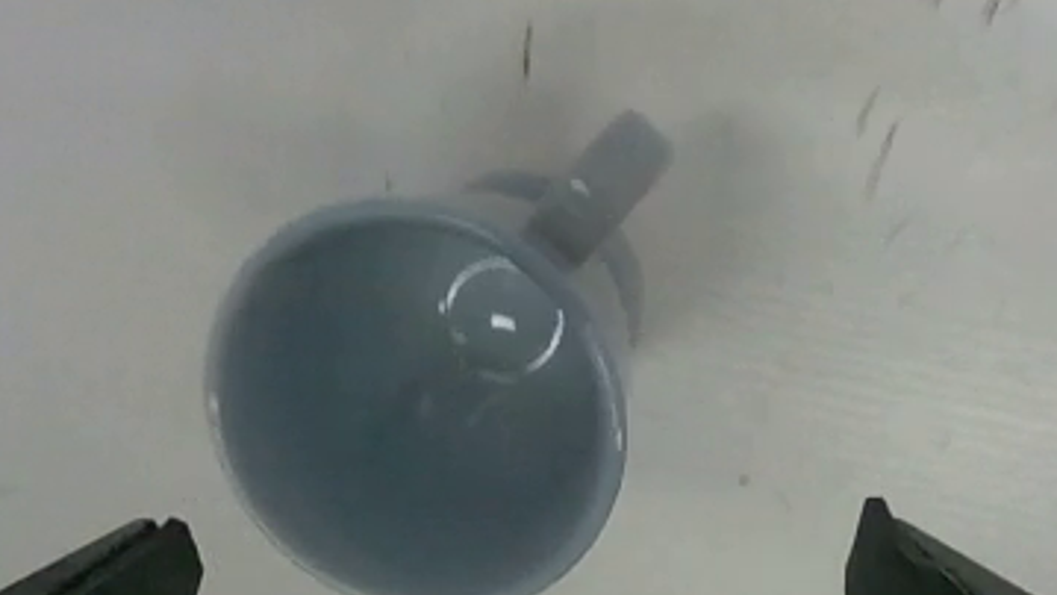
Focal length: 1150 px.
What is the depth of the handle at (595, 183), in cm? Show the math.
Actual size ≈ 1.9 cm
Edges: (574, 164), (628, 214)
Apparent size = √((628 - 574)² + (214 - 164)²) = 74 px
Depth = focal length × actual size / apparent size = 1150 × 1.9 / 74 = 29.5 cm
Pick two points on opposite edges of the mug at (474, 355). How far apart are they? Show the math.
Actual size ≈ 8.0 cm
Edges: (218, 318), (625, 378)
Apparent size = √((625 - 218)² + (378 - 318)²) = 411 px
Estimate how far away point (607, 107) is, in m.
0.286
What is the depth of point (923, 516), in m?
0.305
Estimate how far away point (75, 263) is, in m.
0.337
